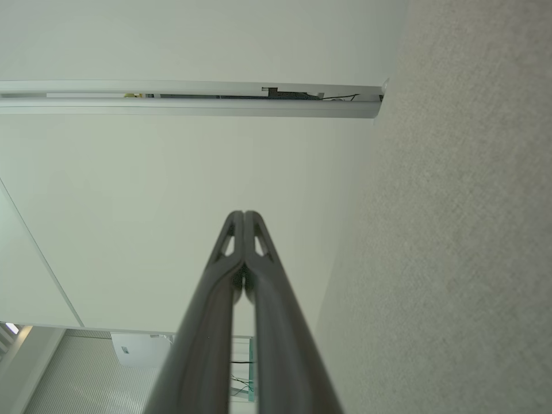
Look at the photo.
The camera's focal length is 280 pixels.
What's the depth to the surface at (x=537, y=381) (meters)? 0.142 meters
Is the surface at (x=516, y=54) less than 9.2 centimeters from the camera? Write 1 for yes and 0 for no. 0
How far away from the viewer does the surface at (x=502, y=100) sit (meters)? 0.167 meters
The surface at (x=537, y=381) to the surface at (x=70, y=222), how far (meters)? 1.004 meters
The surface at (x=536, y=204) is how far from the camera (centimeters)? 14.6 centimeters
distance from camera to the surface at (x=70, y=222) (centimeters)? 80.2 centimeters
